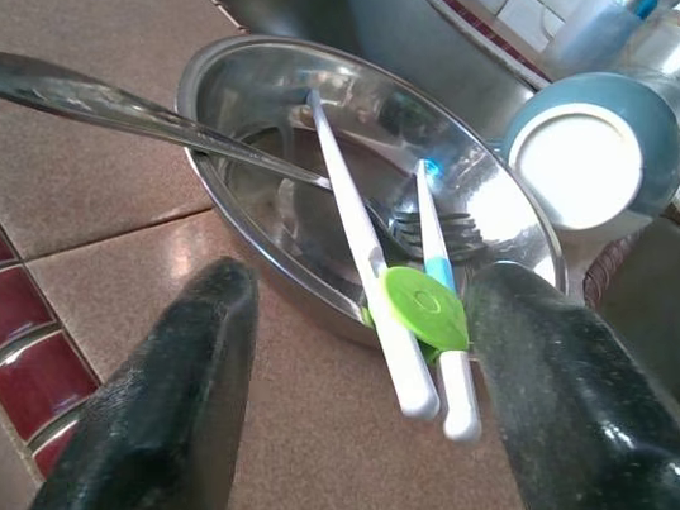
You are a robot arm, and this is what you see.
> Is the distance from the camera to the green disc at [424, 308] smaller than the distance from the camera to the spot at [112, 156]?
yes
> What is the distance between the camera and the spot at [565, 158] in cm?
around 22.7 centimeters
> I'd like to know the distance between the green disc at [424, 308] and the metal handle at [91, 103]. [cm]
around 8.8 centimeters
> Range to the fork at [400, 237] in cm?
around 19.4 centimeters
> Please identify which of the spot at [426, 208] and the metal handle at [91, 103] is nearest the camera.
the metal handle at [91, 103]
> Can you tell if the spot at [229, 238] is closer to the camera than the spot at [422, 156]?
yes
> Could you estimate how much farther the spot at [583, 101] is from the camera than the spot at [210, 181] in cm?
around 9.6 centimeters
